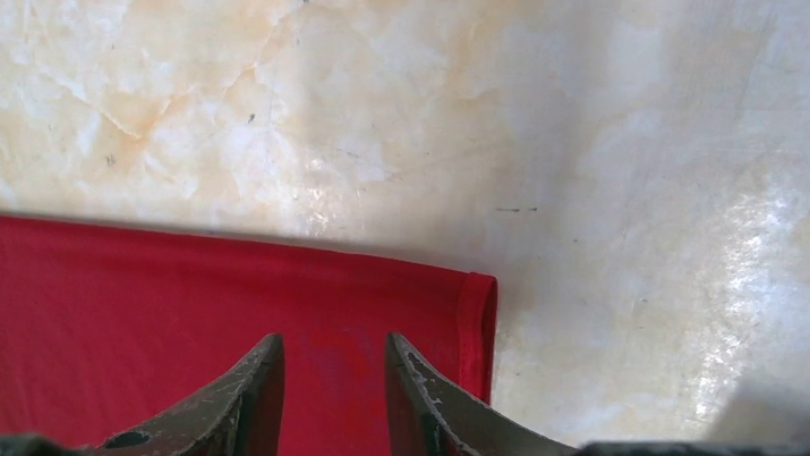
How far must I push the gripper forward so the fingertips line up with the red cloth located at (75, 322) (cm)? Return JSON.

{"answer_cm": 8.2}

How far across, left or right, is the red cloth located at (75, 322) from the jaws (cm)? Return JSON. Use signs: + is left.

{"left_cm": 15.4}

